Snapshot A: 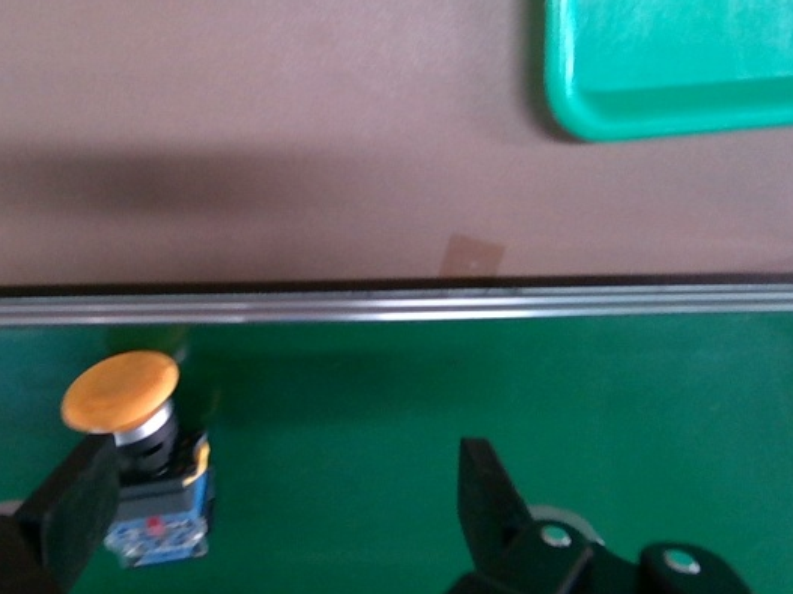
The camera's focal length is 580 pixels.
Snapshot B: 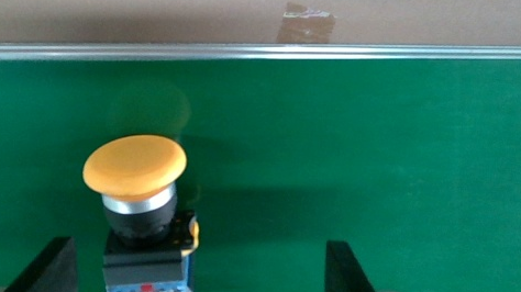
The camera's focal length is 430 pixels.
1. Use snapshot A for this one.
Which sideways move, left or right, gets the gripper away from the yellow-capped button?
right
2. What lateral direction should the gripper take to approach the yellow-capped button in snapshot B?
left
